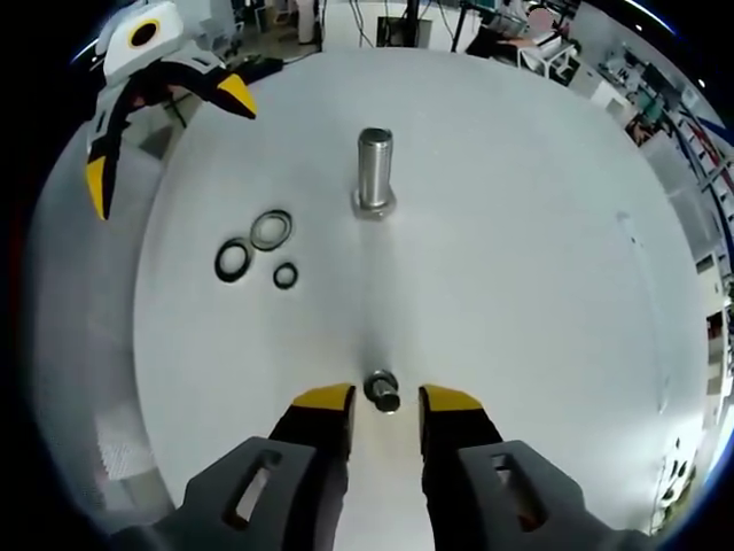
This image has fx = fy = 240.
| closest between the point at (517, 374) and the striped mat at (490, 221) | No striped mat in view |
| pixel of the small bolt | (382, 390) |
| the point at (299, 287) range from camera | 6 inches |
